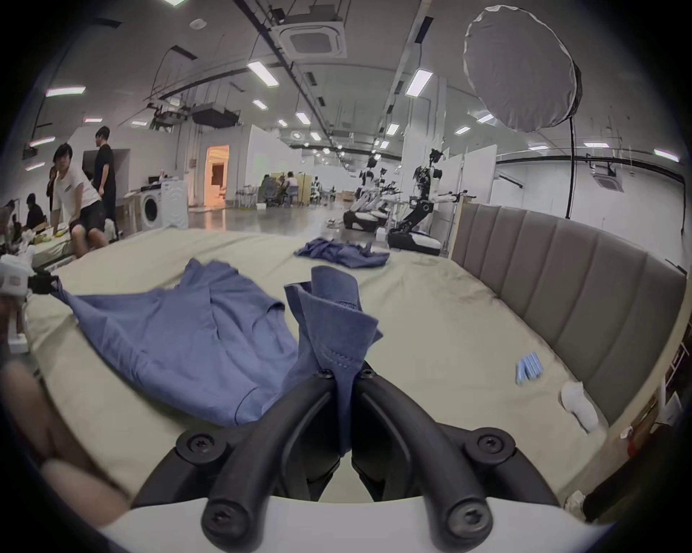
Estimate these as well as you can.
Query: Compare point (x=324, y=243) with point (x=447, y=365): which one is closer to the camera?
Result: Point (x=447, y=365).
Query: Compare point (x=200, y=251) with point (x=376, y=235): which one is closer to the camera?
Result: Point (x=200, y=251).
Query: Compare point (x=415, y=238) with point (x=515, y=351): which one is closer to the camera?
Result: Point (x=515, y=351).
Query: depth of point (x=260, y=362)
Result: Roughly 10.7 in.
